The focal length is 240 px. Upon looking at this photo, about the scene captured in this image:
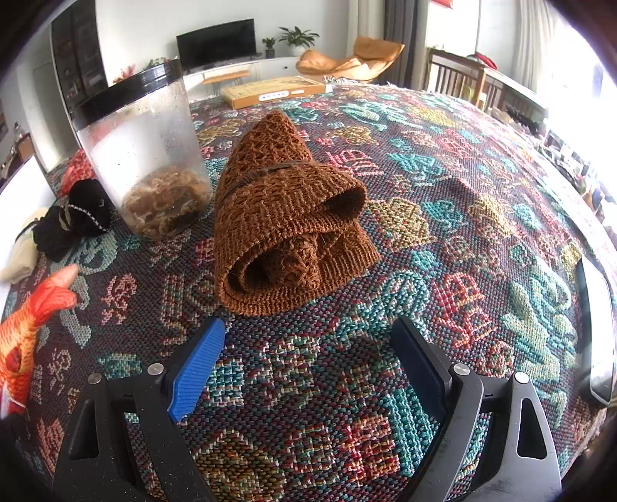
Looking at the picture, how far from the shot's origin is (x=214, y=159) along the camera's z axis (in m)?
0.217

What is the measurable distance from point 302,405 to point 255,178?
0.355ft

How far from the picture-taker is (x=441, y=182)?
188 millimetres

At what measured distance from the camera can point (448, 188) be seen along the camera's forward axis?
0.601ft

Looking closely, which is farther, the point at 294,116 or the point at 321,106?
the point at 321,106

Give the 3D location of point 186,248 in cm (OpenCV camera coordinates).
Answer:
(-8.1, -0.5, 14.8)

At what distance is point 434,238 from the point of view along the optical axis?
14.8cm

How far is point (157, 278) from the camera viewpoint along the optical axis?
134mm

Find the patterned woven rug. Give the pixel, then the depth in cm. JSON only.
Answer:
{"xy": [443, 216], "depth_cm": 16.2}

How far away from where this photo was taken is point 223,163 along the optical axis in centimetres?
20.9

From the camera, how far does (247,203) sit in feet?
0.319

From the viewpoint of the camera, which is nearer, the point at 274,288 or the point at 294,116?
the point at 274,288

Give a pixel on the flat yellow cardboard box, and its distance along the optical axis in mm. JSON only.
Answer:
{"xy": [275, 91], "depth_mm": 336}

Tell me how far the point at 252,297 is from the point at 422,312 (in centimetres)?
8.9

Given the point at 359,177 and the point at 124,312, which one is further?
the point at 359,177

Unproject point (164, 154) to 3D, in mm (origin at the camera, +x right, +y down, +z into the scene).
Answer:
(-85, -61, 116)

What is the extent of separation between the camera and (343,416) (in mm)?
87

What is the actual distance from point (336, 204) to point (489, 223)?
0.147m

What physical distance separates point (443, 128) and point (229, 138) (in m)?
0.313
